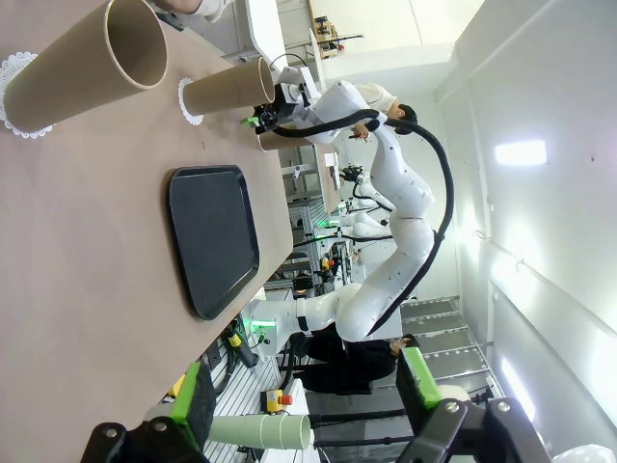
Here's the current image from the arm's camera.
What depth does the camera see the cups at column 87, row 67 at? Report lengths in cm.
roughly 19.6 cm
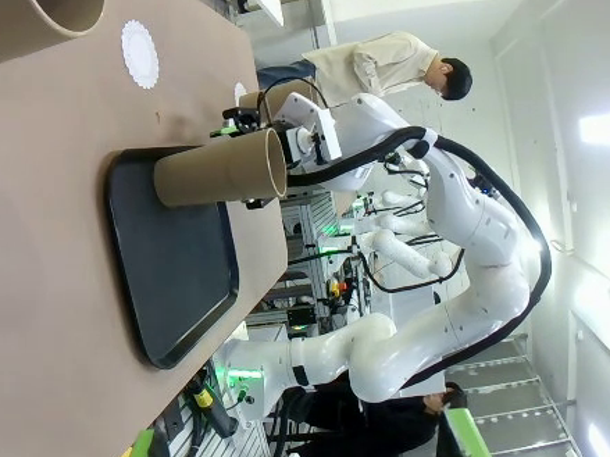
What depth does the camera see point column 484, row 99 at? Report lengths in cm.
roughly 508.8 cm
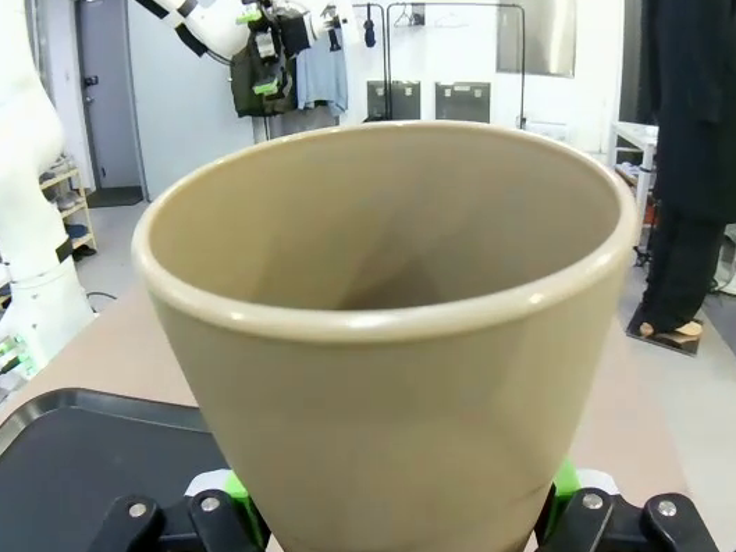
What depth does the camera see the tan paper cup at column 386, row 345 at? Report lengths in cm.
roughly 5.2 cm
